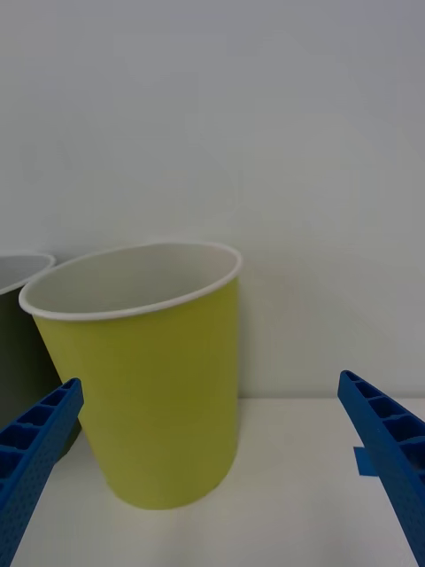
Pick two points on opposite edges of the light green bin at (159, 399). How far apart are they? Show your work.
Actual size ≈ 28.0 cm
Opposite edges: (131, 248), (131, 504)
Size in pixels = 504 - 248 = 256 px
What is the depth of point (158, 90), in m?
0.378
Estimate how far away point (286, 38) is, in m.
0.343
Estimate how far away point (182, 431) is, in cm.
31.0
